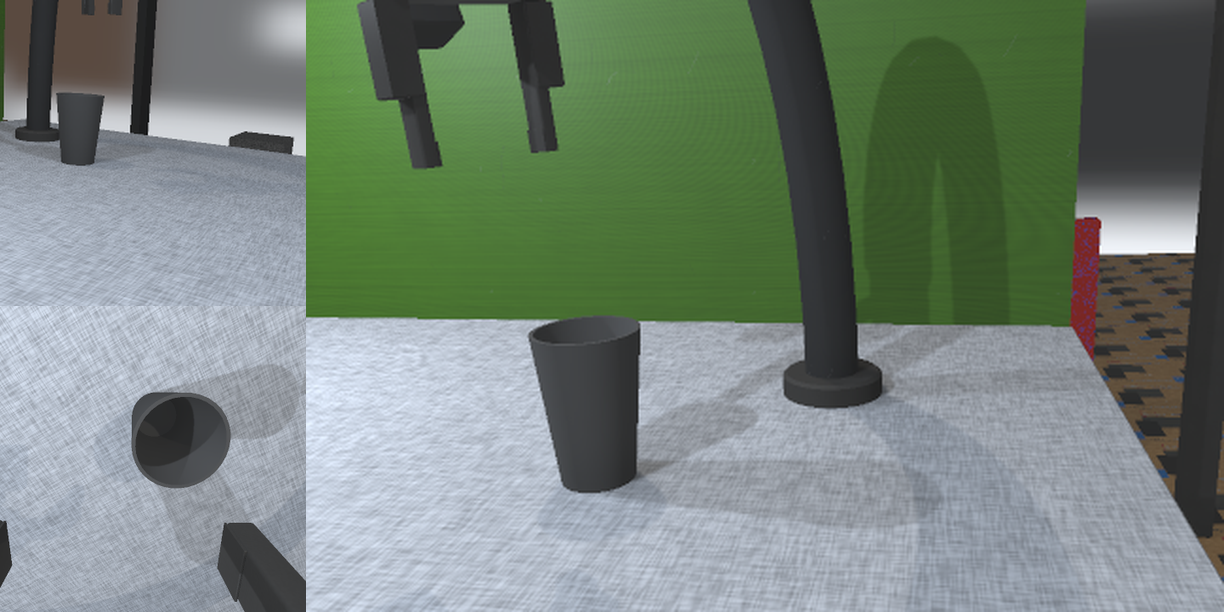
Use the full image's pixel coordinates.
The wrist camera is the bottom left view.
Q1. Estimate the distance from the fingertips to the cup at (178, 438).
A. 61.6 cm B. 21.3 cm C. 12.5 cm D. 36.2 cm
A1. B. 21.3 cm

